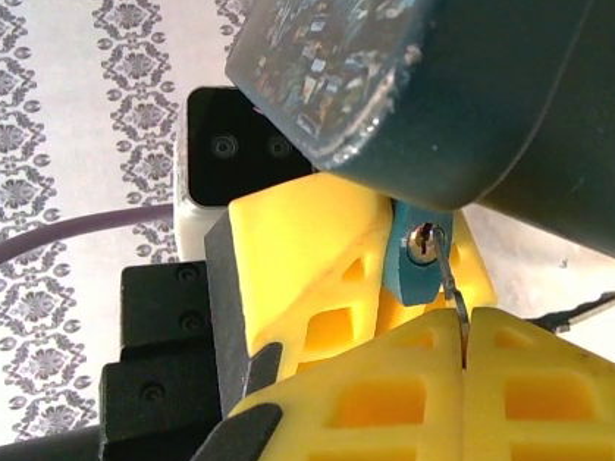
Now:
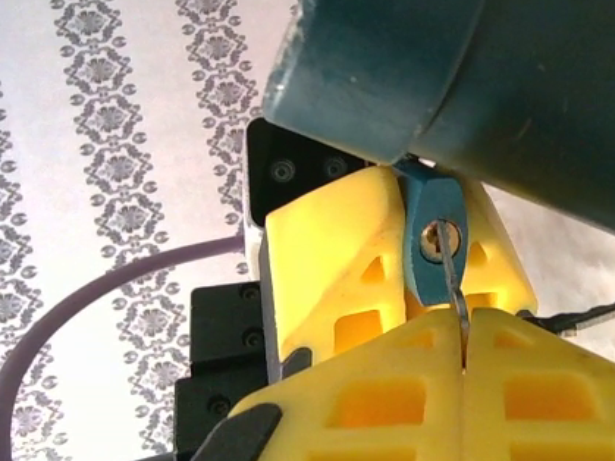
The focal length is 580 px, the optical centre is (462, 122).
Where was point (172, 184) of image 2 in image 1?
[68, 158]
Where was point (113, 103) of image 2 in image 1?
[2, 66]
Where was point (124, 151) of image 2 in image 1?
[12, 120]
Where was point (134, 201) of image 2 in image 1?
[21, 175]
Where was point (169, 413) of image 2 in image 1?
[50, 404]
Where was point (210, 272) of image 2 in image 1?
[107, 253]
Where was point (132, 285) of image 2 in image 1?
[14, 265]
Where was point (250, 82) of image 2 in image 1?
[162, 56]
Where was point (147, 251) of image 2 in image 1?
[34, 228]
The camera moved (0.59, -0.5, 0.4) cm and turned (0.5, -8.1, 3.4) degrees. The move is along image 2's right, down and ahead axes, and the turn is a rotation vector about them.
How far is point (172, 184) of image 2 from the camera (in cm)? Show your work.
In image 1: (68, 158)
Lens distortion: small
With the camera's turn undone = (68, 158) rotated by (-0.5, 8.1, -3.4) degrees = (180, 179)
Shift in x = 180 − 172 = 8 px, too small to triangulate
Depth ≈ 67.5 cm
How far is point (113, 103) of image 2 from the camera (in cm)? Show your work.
In image 1: (2, 66)
Lens distortion: too large to triangulate
Depth ≈ 67.4 cm
